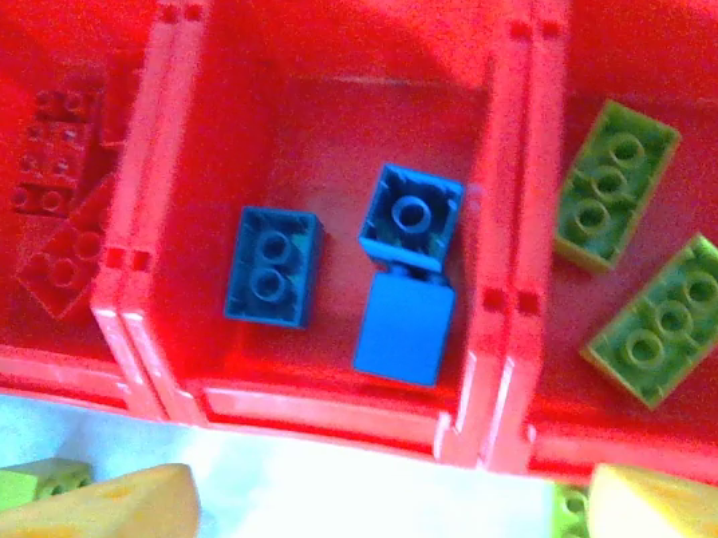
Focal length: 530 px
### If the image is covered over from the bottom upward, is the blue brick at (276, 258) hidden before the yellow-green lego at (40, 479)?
no

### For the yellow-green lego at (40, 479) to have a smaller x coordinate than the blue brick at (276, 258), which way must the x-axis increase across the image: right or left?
right

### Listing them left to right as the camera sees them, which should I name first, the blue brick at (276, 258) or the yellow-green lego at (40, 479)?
the yellow-green lego

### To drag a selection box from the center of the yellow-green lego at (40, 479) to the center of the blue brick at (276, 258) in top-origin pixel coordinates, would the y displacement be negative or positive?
negative

